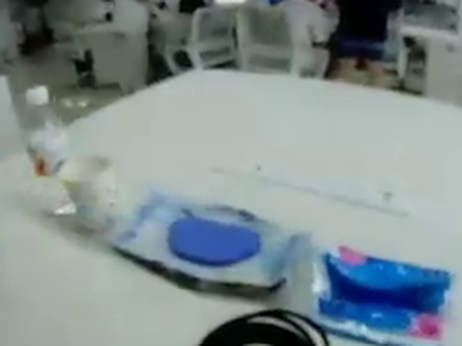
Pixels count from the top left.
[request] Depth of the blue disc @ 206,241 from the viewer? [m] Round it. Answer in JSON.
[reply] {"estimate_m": 0.40}
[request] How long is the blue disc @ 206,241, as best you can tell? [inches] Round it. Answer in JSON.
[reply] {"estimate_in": 4}
